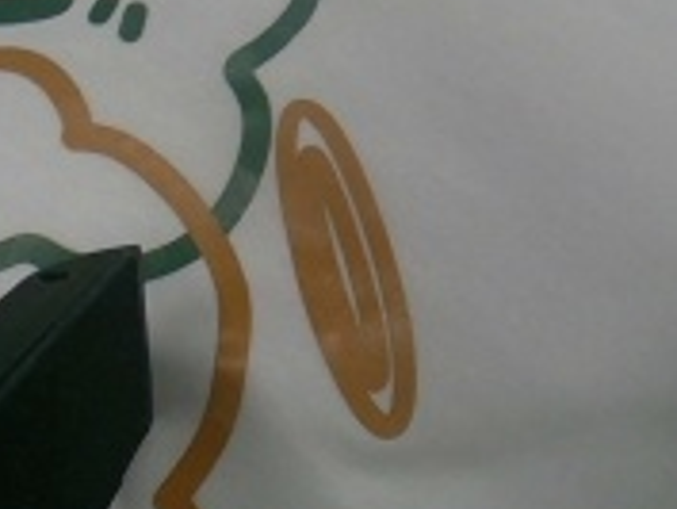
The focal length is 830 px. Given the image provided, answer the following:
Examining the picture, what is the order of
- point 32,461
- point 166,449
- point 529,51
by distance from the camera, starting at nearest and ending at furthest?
point 32,461, point 166,449, point 529,51

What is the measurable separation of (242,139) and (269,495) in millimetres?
47

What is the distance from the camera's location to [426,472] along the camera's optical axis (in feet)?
0.325

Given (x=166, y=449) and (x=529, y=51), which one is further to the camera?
(x=529, y=51)

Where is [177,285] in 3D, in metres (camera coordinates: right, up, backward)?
(-0.020, -0.004, -0.108)

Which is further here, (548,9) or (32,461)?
(548,9)

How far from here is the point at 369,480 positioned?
0.325 ft

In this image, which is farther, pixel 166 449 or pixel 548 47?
pixel 548 47

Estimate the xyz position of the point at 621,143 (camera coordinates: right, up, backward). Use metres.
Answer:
(0.038, 0.015, -0.110)

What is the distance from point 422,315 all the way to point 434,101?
0.099 ft

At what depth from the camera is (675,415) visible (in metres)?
0.088

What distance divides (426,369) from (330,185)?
0.090ft

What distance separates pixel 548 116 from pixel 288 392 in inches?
2.00

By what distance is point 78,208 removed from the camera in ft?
0.368

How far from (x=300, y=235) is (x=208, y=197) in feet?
0.044

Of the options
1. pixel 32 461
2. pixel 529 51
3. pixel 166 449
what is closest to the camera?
pixel 32 461

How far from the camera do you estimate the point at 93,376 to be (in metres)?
0.076

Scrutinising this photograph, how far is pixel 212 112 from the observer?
0.116 m

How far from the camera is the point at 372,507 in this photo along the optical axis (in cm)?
9.8

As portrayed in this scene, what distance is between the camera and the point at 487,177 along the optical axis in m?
0.110

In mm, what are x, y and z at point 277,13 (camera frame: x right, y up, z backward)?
(-9, 35, -120)

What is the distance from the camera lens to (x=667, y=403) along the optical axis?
9.0 centimetres
